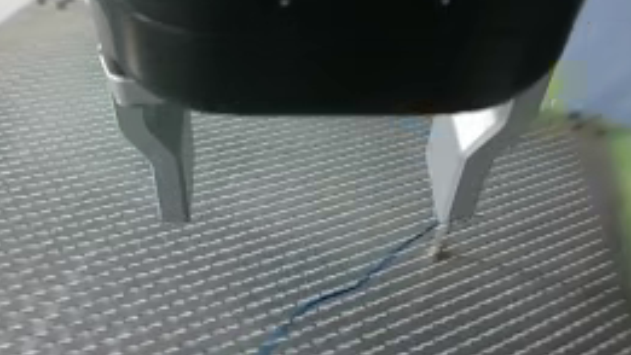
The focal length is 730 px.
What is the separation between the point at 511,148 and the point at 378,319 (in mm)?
392

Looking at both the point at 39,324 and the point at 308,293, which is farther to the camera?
the point at 308,293

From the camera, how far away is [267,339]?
596 millimetres

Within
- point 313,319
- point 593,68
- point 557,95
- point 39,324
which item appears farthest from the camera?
point 593,68

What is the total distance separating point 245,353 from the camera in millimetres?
580

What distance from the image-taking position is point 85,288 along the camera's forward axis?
0.601m

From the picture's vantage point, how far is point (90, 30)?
0.994 metres

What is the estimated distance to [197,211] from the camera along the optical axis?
2.337 feet

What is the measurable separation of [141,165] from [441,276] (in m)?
0.324

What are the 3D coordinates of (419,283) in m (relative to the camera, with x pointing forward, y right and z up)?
(0.691, 0.096, -0.099)

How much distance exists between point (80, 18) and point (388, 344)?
26.40 inches

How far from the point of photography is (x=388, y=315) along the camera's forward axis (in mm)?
648

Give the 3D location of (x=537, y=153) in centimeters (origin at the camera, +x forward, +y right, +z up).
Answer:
(94.7, 27.7, 3.0)

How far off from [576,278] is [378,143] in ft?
0.888

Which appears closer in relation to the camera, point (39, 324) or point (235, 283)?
point (39, 324)

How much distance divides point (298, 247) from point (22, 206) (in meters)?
0.262

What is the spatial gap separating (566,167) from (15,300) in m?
0.661

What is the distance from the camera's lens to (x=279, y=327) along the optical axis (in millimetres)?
610

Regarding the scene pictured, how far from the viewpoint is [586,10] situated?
1327 mm

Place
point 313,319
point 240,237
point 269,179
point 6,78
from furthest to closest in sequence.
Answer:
point 6,78 → point 269,179 → point 240,237 → point 313,319

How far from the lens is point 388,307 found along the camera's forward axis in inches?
25.81

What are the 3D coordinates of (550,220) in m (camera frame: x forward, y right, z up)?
(0.822, 0.253, -0.047)

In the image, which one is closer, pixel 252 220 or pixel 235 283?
pixel 235 283
